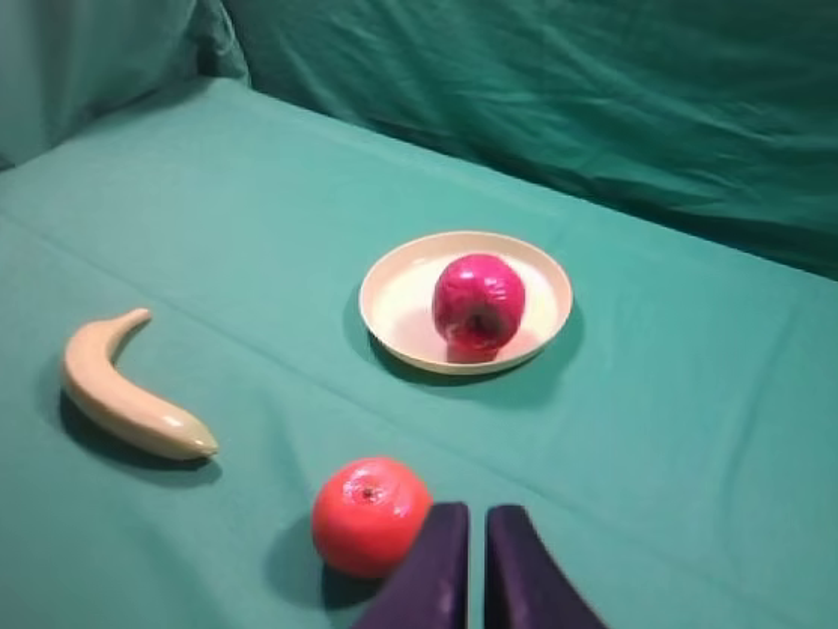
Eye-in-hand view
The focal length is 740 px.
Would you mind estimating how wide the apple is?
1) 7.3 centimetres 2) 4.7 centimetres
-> 1
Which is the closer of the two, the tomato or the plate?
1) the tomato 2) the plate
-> 1
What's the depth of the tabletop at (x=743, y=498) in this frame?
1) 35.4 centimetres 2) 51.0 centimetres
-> 2
